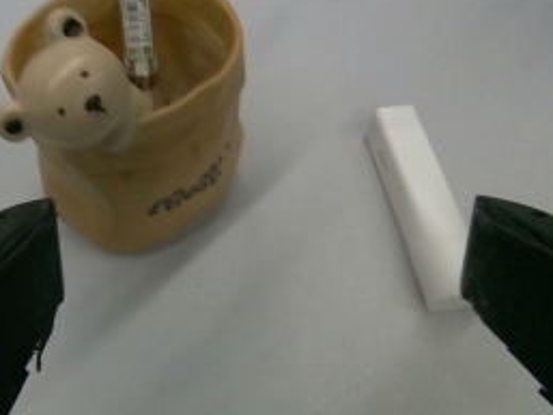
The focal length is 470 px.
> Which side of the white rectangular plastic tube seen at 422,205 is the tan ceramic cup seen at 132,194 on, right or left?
left
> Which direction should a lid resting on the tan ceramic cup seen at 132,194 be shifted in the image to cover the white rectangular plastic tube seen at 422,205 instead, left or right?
right
